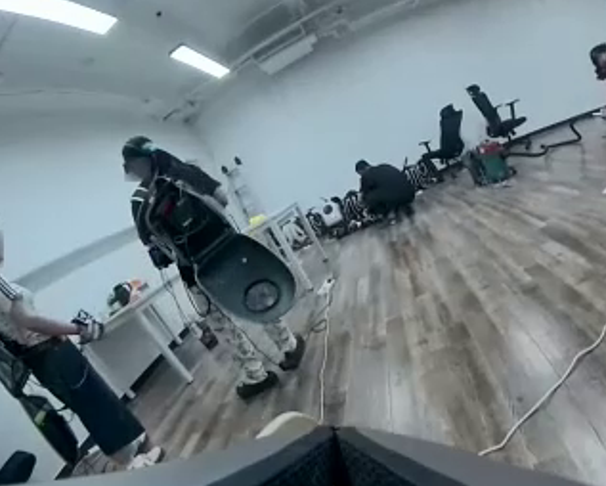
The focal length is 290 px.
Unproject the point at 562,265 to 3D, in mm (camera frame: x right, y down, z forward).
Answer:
(1273, 68, 1111)

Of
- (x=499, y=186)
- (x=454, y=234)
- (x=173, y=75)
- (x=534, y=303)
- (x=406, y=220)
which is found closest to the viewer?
(x=534, y=303)

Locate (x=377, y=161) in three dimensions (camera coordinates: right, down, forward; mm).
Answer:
(1286, -1449, 4977)

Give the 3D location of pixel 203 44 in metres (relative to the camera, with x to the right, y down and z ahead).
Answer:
(-1.477, -2.926, 3.870)

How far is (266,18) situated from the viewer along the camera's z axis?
3.98 m

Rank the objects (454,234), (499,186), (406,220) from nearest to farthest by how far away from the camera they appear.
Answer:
1. (454,234)
2. (499,186)
3. (406,220)

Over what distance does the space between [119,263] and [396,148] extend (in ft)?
14.82

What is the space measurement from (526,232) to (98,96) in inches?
194.76

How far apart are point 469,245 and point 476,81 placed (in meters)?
3.93

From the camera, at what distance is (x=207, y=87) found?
4.89m

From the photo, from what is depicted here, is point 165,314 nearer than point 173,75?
Yes

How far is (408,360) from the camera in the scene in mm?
1157

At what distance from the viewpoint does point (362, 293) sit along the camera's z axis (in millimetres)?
2058

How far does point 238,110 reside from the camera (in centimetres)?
541.1

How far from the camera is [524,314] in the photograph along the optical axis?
0.99m

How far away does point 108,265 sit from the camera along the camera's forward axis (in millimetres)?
3073

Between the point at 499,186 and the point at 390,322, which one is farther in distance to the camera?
the point at 499,186

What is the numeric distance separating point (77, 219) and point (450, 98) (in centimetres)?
553.3

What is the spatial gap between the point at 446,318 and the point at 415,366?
326mm

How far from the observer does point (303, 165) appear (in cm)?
540.8

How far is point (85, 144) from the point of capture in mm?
3229

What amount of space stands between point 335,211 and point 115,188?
3455 mm

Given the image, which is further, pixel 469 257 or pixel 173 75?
pixel 173 75
